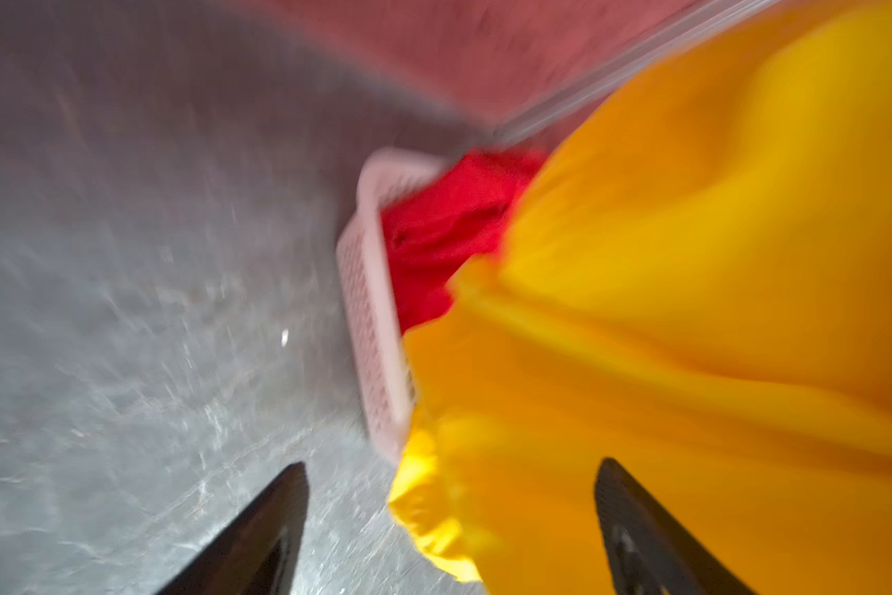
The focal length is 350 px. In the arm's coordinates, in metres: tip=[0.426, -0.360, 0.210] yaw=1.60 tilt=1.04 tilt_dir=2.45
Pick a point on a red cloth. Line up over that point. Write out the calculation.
Red cloth: pixel (446, 224)
Going straight down, the gripper lands at: (195, 417)
Offset right in the image ~ 0.170 m
Offset up in the image ~ 0.162 m
Image right, in the arm's axes = (cos(yaw), sin(yaw)) = (cos(1.60), sin(1.60)) = (-0.029, 1.000)
Image up, in the arm's axes = (-sin(yaw), cos(yaw)) = (-1.000, -0.029)
Move = offset right * image right + offset up * image up = 0.170 * (-0.029, 1.000) + 0.162 * (-1.000, -0.029) = (-0.167, 0.165) m
Goal = tip + move = (0.426, -0.360) + (-0.167, 0.165) = (0.259, -0.195) m
Length of the move = sqrt((-0.167)**2 + 0.165**2) = 0.235 m
Lined up before moving (within 0.02 m)? 0.235 >= 0.02, so no
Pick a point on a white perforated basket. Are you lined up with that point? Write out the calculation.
White perforated basket: pixel (398, 172)
Going straight down, the gripper lands at: (195, 417)
Offset right in the image ~ 0.091 m
Offset up in the image ~ 0.175 m
Image right, in the arm's axes = (cos(yaw), sin(yaw)) = (cos(1.60), sin(1.60)) = (-0.029, 1.000)
Image up, in the arm's axes = (-sin(yaw), cos(yaw)) = (-1.000, -0.029)
Move = offset right * image right + offset up * image up = 0.091 * (-0.029, 1.000) + 0.175 * (-1.000, -0.029) = (-0.178, 0.086) m
Goal = tip + move = (0.426, -0.360) + (-0.178, 0.086) = (0.248, -0.274) m
Length of the move = sqrt((-0.178)**2 + 0.086**2) = 0.198 m
Lined up (within 0.02 m)? 0.198 >= 0.02, so no
